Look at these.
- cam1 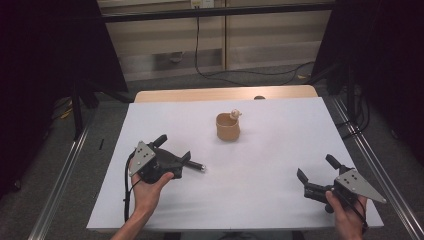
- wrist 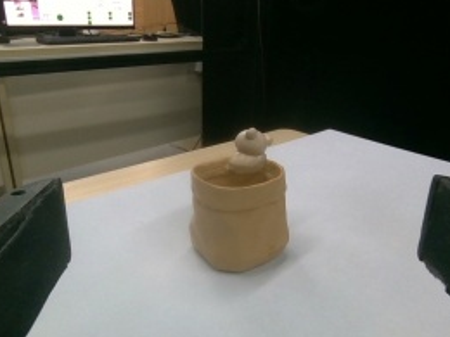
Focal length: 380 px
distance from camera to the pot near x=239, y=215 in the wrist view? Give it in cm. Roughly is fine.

28 cm

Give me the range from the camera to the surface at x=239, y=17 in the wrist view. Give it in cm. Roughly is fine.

137 cm

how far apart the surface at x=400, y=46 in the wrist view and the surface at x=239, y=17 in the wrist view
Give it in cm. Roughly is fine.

56 cm

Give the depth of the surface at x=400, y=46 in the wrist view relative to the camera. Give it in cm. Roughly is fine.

110 cm

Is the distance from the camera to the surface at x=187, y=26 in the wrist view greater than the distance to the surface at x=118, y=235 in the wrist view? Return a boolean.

true

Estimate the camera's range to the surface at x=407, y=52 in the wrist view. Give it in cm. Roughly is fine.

109 cm

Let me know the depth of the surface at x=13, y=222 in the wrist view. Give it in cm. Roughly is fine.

7 cm

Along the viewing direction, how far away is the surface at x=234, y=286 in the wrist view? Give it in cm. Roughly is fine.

29 cm

